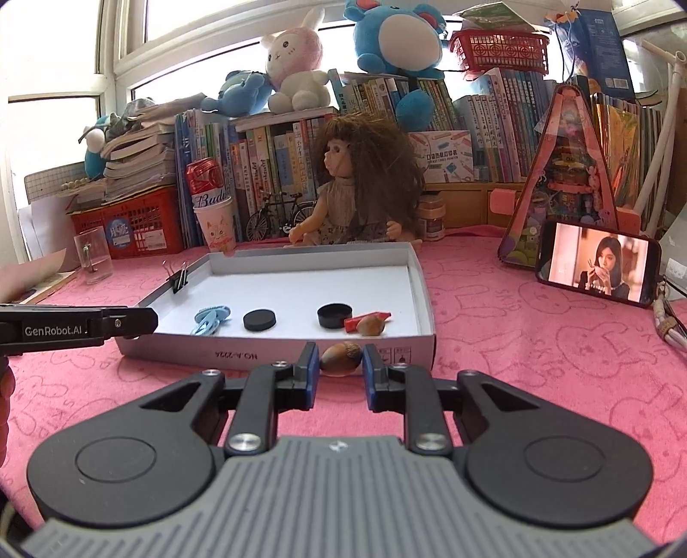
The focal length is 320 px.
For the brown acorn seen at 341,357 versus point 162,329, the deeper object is point 162,329.
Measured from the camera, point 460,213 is 0.549 m away.
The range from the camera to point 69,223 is 0.642 m.
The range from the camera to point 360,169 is 0.455 m.
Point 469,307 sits 0.311 m from the camera.
